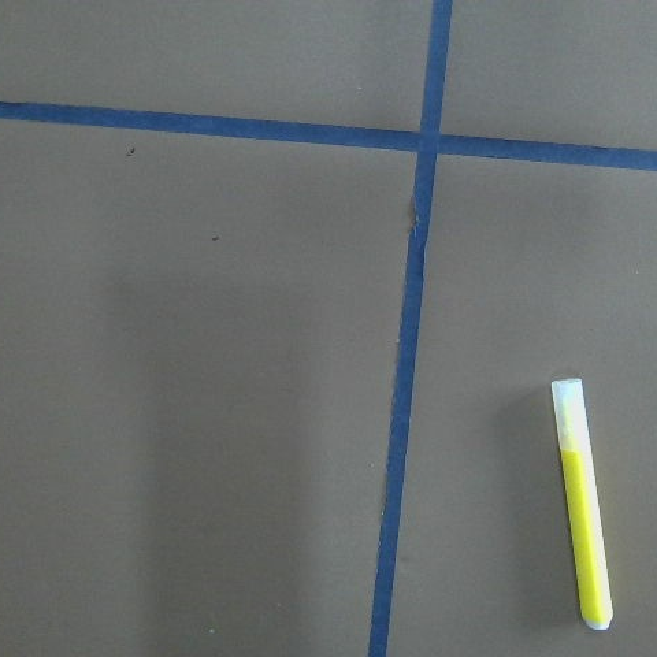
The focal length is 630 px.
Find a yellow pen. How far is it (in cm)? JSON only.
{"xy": [583, 520], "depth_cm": 33.5}
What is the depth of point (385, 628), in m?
0.348
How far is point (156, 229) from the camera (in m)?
0.344
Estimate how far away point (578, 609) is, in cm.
34.2
